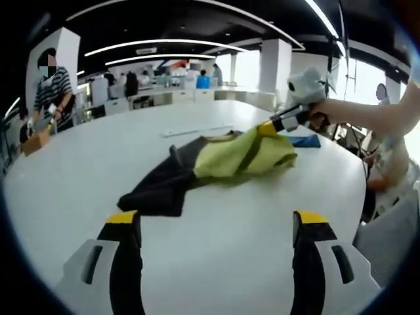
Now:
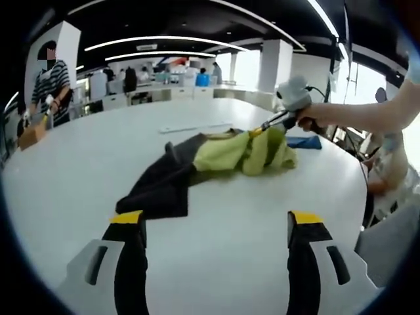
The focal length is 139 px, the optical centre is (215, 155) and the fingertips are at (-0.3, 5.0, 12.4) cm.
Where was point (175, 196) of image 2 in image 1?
[172, 198]
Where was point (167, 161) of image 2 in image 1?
[170, 163]
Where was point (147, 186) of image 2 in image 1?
[149, 186]
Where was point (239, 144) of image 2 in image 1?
[239, 145]
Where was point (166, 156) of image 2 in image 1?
[170, 159]
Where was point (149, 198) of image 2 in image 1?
[152, 196]
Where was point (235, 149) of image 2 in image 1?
[236, 151]
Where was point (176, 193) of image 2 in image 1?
[173, 195]
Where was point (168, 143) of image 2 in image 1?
[172, 146]
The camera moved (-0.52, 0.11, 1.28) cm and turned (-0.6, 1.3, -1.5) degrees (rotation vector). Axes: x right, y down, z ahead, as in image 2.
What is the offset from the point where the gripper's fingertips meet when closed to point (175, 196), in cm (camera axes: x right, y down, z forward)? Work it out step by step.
In image 1: (172, 198)
Lens distortion: small
With the camera's turn undone = (172, 198) rotated by (0.6, -1.3, 1.5) degrees = (168, 196)
Disparity in x = 168 - 175 = -7 px, too small to triangulate
Depth by eye ≈ 21.7 cm
Right of the camera ≈ -6.6 cm
Down from the camera ≈ 6.8 cm
From the fingertips = (right, down, depth) - fingertips = (-6.6, 6.8, 21.7) - (-0.3, 5.0, 12.4) = (-6.3, 1.8, 9.3) cm
Between the fingers? no
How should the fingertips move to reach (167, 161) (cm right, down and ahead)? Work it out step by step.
In image 1: (170, 163)
Lens distortion: small
With the camera's turn undone = (170, 163) rotated by (0.6, -1.3, 1.5) degrees = (166, 160)
Disparity in x = 166 - 167 = -1 px, too small to triangulate
Depth by eye ≈ 27.4 cm
Right of the camera ≈ -9.8 cm
Down from the camera ≈ 1.2 cm
From the fingertips = (right, down, depth) - fingertips = (-9.8, 1.2, 27.4) - (-0.3, 5.0, 12.4) = (-9.5, -3.8, 15.0) cm
Between the fingers? no
